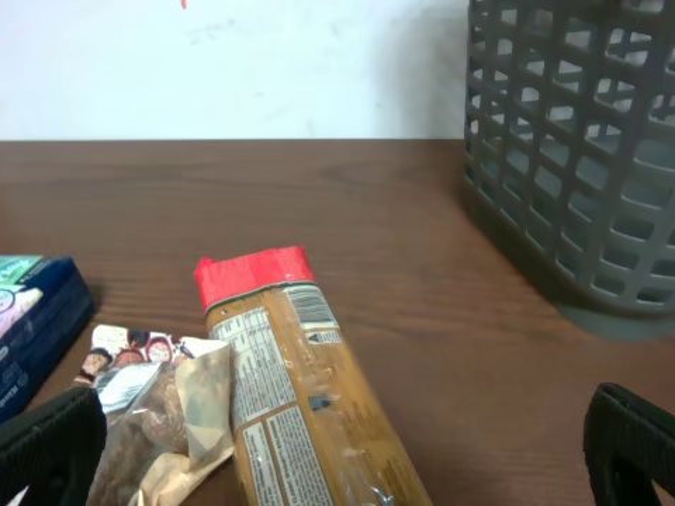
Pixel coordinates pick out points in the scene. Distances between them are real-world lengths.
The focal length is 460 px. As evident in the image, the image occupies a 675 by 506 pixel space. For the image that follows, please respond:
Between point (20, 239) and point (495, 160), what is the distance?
442 millimetres

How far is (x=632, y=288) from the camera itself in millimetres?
285

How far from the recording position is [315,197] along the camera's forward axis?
0.49 metres

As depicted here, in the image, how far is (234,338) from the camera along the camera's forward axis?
0.29 meters

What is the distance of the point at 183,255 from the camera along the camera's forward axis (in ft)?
1.33

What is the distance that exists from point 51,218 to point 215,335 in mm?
286

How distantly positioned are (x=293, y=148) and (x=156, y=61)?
20.1cm

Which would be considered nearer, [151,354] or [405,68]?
[151,354]

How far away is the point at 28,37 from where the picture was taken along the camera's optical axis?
548 millimetres

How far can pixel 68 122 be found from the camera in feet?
2.01

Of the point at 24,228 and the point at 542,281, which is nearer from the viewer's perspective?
the point at 542,281

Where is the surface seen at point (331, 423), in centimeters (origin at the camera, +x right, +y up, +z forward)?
(-0.4, -8.8, 23.5)

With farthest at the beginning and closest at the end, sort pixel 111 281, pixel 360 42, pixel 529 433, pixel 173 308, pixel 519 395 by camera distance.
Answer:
pixel 360 42
pixel 111 281
pixel 173 308
pixel 519 395
pixel 529 433

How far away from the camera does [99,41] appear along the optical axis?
1.798 feet

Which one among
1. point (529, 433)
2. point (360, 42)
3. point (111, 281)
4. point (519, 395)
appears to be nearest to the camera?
point (529, 433)

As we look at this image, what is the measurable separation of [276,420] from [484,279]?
218 millimetres

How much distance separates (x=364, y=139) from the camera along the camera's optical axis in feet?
2.00

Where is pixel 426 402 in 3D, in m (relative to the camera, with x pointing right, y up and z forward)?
(0.055, -0.092, 0.284)

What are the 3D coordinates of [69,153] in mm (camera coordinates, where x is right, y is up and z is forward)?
(-355, 131, 587)

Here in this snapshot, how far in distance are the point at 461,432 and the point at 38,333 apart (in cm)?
26.9

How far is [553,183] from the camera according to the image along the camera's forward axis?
0.32 meters

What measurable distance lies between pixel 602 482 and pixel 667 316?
10.88 inches

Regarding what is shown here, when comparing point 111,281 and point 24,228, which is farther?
point 24,228
